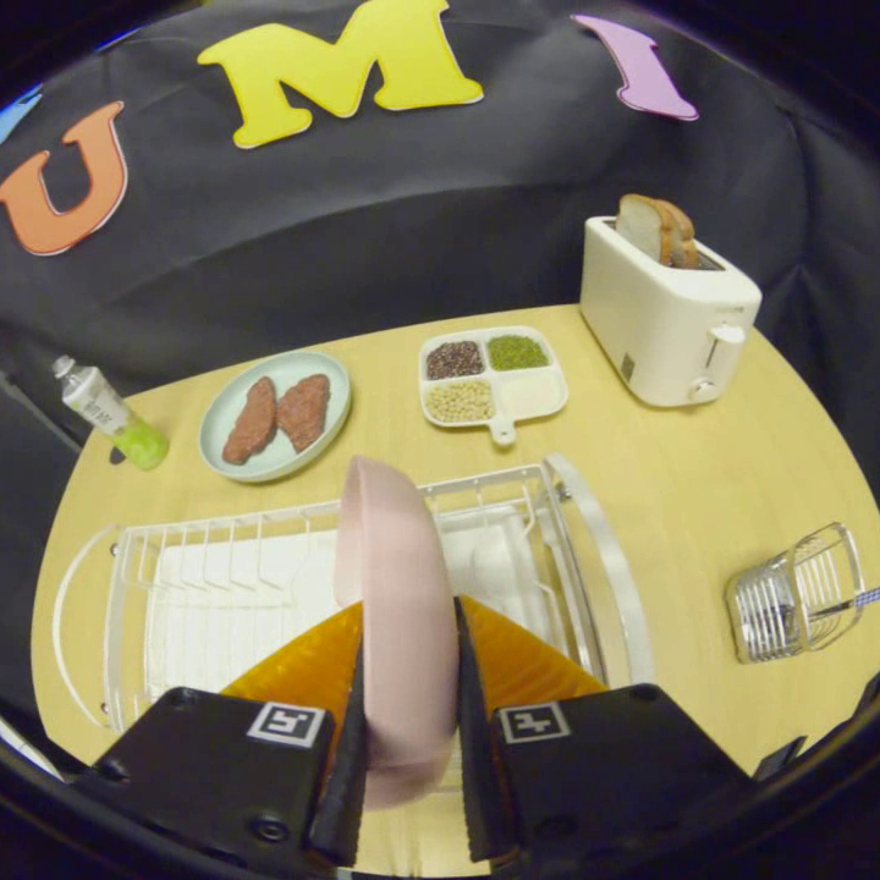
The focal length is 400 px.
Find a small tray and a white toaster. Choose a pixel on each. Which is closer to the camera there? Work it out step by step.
Small tray: at (527, 389), depth ≈ 41.4 cm
White toaster: at (667, 315), depth ≈ 26.8 cm
Comparison: 26.8 < 41.4
Closer: white toaster
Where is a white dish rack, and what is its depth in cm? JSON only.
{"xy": [223, 582], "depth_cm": 33.8}
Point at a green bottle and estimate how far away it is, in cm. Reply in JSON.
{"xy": [92, 399], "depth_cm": 33.4}
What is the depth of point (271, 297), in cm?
52.9
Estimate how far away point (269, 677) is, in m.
0.082
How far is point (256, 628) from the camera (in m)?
0.310
